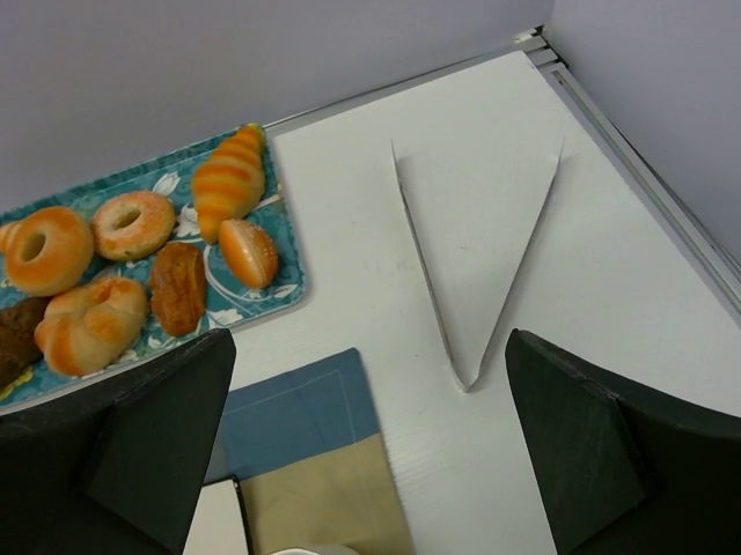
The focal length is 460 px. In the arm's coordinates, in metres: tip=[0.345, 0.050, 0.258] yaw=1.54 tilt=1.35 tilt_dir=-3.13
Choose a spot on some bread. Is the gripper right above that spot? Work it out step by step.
Bread: pixel (94, 320)
Going straight down, the gripper lands at: (424, 446)
Gap right in the picture: about -0.304 m
Gap up in the picture: about 0.113 m
Picture right, in the arm's axes = (cos(yaw), sin(yaw)) = (cos(1.54), sin(1.54)) = (0.031, 1.000)
Picture up, in the arm's axes = (-sin(yaw), cos(yaw)) = (-1.000, 0.031)
Move = gap right * picture right + gap up * picture up = -0.304 * (0.031, 1.000) + 0.113 * (-1.000, 0.031) = (-0.122, -0.300) m
New position = tip + move = (0.345, 0.050) + (-0.122, -0.300) = (0.223, -0.250) m
Distance to move = sqrt((-0.122)^2 + (-0.300)^2) = 0.324 m
Lined up (within 0.02 m)? 0.324 >= 0.02, so no
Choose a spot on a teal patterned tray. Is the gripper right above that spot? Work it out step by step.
Teal patterned tray: pixel (233, 303)
Going straight down, the gripper lands at: (424, 446)
Gap right in the picture: about -0.185 m
Gap up in the picture: about 0.141 m
Picture right, in the arm's axes = (cos(yaw), sin(yaw)) = (cos(1.54), sin(1.54)) = (0.031, 1.000)
Picture up, in the arm's axes = (-sin(yaw), cos(yaw)) = (-1.000, 0.031)
Move = gap right * picture right + gap up * picture up = -0.185 * (0.031, 1.000) + 0.141 * (-1.000, 0.031) = (-0.147, -0.181) m
New position = tip + move = (0.345, 0.050) + (-0.147, -0.181) = (0.198, -0.131) m
Distance to move = sqrt((-0.147)^2 + (-0.181)^2) = 0.233 m
Lined up (within 0.02 m)? 0.233 >= 0.02, so no
